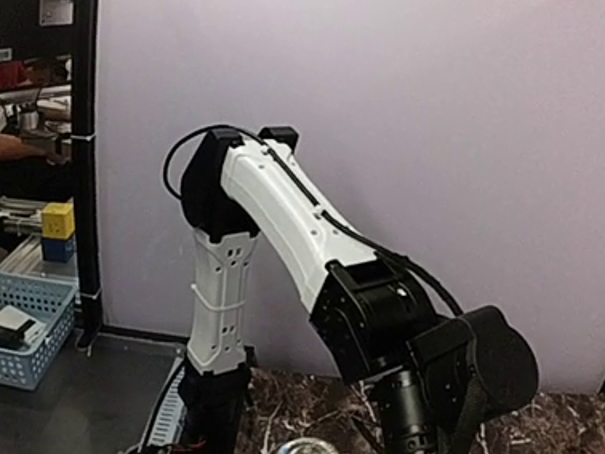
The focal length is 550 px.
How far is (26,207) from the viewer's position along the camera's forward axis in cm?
129.4

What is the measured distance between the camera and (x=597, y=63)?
2.427 ft

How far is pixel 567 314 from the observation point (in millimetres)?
918

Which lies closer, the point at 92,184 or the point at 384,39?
the point at 384,39

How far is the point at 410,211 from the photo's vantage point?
2.776ft

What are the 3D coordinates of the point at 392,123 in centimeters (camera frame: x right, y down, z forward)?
(13.2, -15.2, 79.1)

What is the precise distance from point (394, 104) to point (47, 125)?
2.156 ft

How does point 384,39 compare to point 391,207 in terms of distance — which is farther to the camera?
point 391,207

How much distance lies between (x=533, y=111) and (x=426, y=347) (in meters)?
0.570

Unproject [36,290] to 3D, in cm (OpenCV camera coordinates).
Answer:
(-47.9, 10.9, 90.2)

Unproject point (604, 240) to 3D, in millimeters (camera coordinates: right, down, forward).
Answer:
(526, 19, 859)

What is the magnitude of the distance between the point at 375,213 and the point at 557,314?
0.400 metres

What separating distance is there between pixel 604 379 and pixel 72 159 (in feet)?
3.542

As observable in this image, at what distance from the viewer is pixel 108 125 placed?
2.623ft

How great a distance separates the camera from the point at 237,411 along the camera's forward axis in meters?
0.790

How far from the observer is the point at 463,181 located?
0.824 metres

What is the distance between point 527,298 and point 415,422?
25.19 inches

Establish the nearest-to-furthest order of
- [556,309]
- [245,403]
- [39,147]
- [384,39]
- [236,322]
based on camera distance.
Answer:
1. [236,322]
2. [384,39]
3. [245,403]
4. [556,309]
5. [39,147]

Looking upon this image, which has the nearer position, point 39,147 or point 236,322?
point 236,322

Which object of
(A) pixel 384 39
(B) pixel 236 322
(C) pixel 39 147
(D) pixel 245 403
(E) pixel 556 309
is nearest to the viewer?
(B) pixel 236 322

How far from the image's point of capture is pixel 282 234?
1.516 ft

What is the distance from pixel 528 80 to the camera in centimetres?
75.7

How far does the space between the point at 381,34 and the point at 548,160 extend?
32.9 cm
